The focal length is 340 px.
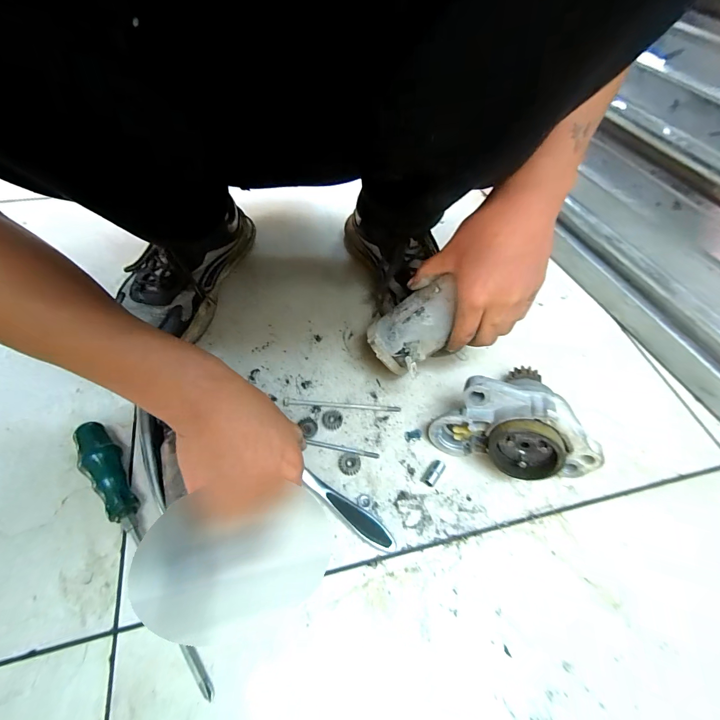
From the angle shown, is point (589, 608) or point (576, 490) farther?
point (576, 490)

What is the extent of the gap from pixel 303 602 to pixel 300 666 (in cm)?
4.0

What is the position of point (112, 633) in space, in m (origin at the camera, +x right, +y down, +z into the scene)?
(-0.190, 0.210, 0.251)

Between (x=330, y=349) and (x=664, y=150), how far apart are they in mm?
427

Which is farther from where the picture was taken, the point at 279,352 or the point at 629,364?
the point at 629,364

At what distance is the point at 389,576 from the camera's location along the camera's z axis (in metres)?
0.294

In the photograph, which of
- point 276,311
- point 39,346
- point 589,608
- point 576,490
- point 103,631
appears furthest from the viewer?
point 276,311

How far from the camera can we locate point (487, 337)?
326 millimetres

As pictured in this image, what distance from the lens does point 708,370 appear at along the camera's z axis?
1.361 ft

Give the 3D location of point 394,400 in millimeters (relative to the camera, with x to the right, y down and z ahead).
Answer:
(37, 45, 389)

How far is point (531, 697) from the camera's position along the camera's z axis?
262 millimetres

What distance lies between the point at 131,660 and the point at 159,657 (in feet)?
0.066

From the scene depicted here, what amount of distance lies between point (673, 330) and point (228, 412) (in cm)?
51.3

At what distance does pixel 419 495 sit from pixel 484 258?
0.224 m

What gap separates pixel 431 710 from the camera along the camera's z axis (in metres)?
0.251

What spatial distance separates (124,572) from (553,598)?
14.23 inches

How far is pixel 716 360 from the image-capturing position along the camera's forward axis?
0.408 metres

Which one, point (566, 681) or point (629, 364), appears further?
point (629, 364)

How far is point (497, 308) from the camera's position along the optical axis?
29.8 cm

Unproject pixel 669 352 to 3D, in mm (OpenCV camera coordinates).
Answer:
(376, -10, 441)

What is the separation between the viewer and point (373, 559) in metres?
0.301

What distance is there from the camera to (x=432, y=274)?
33.5 cm

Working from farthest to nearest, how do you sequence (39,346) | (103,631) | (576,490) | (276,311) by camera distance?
(276,311) → (576,490) → (103,631) → (39,346)
